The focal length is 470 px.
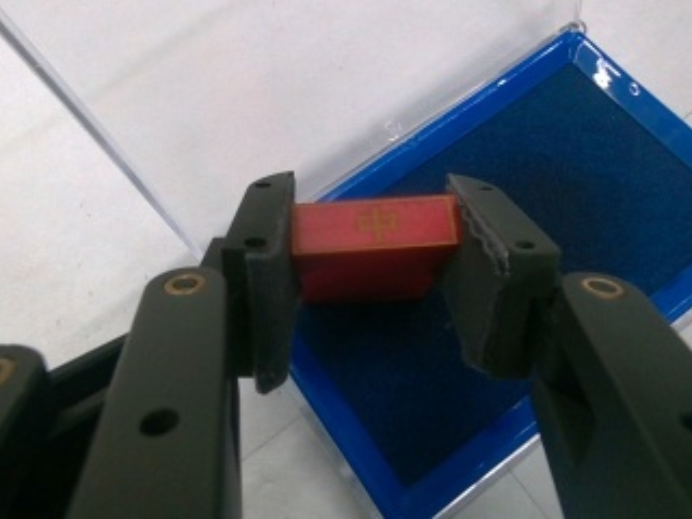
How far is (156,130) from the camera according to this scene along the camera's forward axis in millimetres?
164

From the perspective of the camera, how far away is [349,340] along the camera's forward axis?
123 mm

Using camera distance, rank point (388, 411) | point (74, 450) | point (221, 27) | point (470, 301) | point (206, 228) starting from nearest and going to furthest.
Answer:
point (74, 450), point (470, 301), point (388, 411), point (206, 228), point (221, 27)

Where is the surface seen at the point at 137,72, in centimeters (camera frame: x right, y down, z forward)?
(-7.8, -7.0, 17.3)

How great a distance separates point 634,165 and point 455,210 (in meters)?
0.069

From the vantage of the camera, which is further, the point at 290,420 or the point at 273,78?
the point at 273,78

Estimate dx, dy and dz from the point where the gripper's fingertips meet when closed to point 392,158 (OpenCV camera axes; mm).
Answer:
(11, -24, 28)

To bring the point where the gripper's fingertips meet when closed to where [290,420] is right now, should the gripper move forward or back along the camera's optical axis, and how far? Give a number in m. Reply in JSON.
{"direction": "forward", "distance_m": 0.024}

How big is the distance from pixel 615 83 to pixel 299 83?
0.332 feet

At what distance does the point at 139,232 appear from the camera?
0.152 m

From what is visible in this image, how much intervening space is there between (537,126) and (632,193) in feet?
0.106

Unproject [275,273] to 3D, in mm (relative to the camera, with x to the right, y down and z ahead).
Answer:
(-12, 2, 82)

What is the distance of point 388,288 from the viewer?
0.396 ft

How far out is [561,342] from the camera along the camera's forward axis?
0.075 m

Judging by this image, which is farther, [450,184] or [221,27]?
[221,27]

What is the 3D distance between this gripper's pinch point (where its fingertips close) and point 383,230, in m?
0.010

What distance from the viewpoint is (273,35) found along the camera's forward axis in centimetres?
17.4

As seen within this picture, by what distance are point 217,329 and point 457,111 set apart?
0.337 ft

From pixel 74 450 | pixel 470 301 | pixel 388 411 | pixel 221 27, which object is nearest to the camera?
pixel 74 450

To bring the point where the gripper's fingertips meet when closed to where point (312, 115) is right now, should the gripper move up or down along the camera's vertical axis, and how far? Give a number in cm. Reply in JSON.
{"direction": "up", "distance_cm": 4.5}

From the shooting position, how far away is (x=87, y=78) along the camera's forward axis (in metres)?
0.173

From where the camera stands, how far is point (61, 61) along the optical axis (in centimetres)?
17.7

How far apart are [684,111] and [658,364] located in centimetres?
13.2

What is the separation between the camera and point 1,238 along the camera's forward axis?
0.154 metres

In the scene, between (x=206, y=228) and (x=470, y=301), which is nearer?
(x=470, y=301)

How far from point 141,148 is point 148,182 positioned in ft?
0.046

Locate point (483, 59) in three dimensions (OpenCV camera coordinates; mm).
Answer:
(48, -71, 166)
